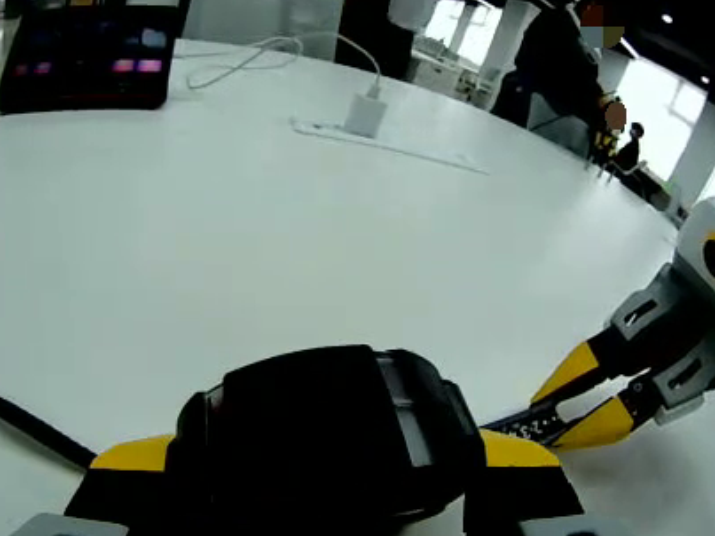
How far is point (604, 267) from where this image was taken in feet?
1.447

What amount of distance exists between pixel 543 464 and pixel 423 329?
0.149 m

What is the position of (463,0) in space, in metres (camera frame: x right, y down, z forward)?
(1.832, -4.395, 4.886)

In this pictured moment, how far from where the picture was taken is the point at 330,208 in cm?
30.6

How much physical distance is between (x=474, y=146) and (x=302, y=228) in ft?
1.656

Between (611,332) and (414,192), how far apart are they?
0.251m

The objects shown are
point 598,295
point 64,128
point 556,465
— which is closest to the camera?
point 556,465

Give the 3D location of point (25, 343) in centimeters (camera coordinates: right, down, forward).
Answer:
(-15.9, 3.7, 12.5)

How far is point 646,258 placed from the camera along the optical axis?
0.587 meters

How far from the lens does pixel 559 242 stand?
440 mm

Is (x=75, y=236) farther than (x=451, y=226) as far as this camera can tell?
No

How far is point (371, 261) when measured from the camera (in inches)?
10.52

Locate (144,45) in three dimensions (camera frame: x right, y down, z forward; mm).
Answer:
(-249, -266, 335)

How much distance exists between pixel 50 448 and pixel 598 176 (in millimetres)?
1488

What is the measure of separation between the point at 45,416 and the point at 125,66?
15.67 inches

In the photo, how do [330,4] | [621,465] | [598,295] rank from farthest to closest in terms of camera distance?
[330,4], [598,295], [621,465]

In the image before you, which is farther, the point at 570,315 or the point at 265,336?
the point at 570,315

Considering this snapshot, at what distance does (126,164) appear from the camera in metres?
0.264

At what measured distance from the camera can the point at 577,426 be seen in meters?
0.167

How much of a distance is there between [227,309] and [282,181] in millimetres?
159

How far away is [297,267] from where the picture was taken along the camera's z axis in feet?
0.777

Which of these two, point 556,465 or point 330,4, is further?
point 330,4

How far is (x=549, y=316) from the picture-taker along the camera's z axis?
0.965ft
